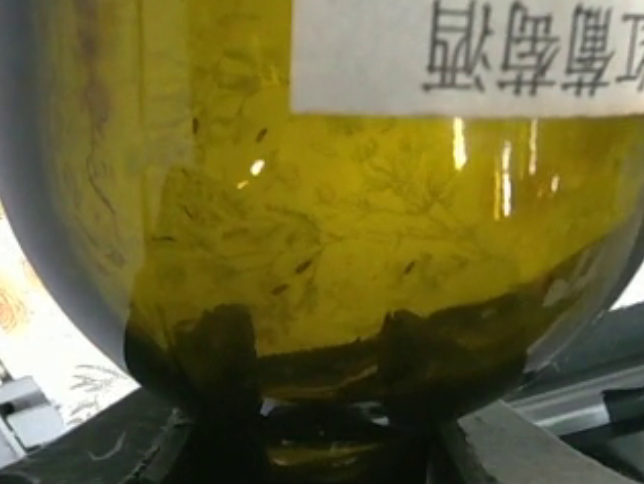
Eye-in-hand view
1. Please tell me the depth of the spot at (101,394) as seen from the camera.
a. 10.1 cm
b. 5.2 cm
a
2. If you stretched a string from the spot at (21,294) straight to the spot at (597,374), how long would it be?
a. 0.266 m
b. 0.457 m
a
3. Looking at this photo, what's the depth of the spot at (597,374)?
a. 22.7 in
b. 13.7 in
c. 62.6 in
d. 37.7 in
b
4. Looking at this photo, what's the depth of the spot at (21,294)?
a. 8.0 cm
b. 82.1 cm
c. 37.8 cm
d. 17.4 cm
c
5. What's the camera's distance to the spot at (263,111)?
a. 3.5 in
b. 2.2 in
b
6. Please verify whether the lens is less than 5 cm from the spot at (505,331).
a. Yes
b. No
b
